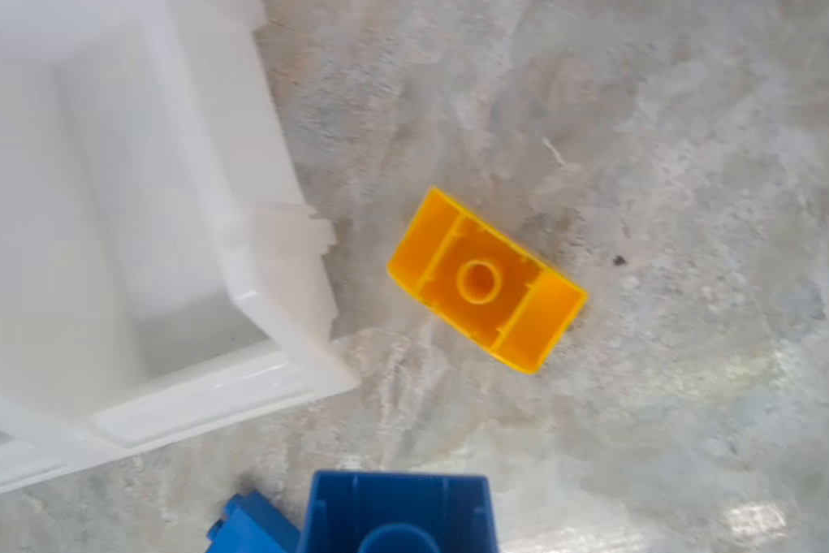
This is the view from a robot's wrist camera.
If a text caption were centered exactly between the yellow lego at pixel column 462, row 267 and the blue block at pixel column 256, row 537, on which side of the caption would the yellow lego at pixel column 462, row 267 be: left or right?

right

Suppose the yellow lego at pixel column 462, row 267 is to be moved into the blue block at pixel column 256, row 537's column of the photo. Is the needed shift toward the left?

yes

